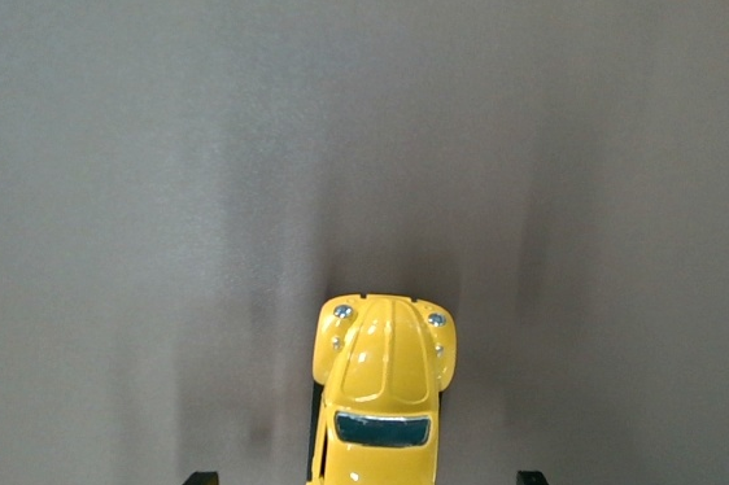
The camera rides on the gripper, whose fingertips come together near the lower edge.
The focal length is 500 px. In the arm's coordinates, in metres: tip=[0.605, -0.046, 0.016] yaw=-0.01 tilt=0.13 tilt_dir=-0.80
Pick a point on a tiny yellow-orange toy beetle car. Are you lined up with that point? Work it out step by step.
Tiny yellow-orange toy beetle car: pixel (376, 446)
Spot straight below the gripper: (369, 480)
Error right in the picture ≈ 0.003 m
Error up in the picture ≈ 0.019 m
Picture right, in the arm's axes = (cos(yaw), sin(yaw)) = (cos(-0.01), sin(-0.01)) = (1.000, -0.010)
Picture up, in the arm's axes = (-sin(yaw), cos(yaw)) = (0.010, 1.000)
Move = error right · picture right + error up · picture up = 0.003 · (1.000, -0.010) + 0.019 · (0.010, 1.000) = (0.003, 0.019) m
Target = tip + move = (0.605, -0.046) + (0.003, 0.019) = (0.608, -0.027) m
Distance to move = √(0.003² + 0.019²) = 0.019 m
Lined up (within 0.02 m)? 0.019 < 0.02, so yes
